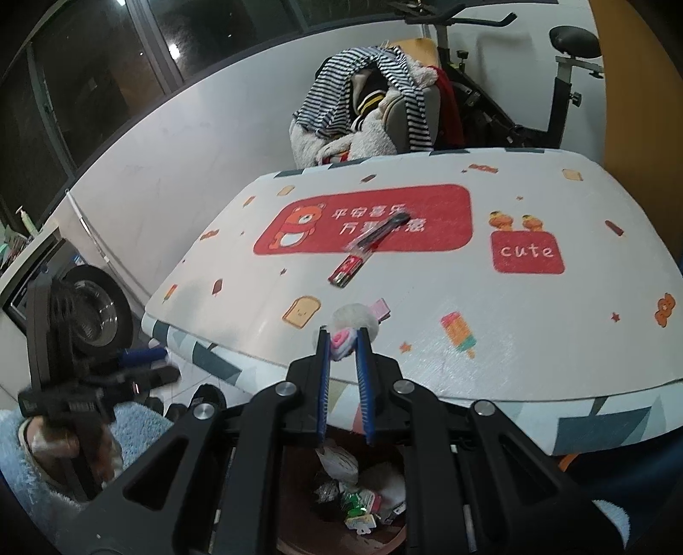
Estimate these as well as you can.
Input: what is distance of pixel column 250, row 322 to the camera
A: 342 mm
B: 621 mm
Output: A
Input: Give me the depth of the table @ column 534, row 342.
A: 269 mm
B: 190 mm
Output: B
Input: Which of these is closer to the viewer: pixel column 465, row 443 or pixel column 497, row 346?
A: pixel column 497, row 346
B: pixel column 465, row 443
Output: B
Input: How far away from the viewer does pixel column 337, row 337 sit?
A: 239 mm
B: 63 mm
C: 32 mm
D: 123 mm
Output: D
Input: distance from the table @ column 534, row 342 to pixel column 465, row 443?
A: 89 mm
B: 409 mm
C: 875 mm
D: 191 mm
Output: D
Input: Along the viewing direction, how far away is pixel column 283, row 395?
A: 115 mm
B: 275 mm
C: 178 mm
D: 74 mm
Output: D
Input: how much farther is pixel column 231, row 59 compared to pixel column 240, row 307
A: 503 mm
B: 727 mm
C: 1049 mm
Output: A
Input: Straight-line distance, pixel column 240, row 307 to pixel column 283, row 395?
A: 89 mm
B: 170 mm
C: 46 mm
D: 327 mm
Output: D
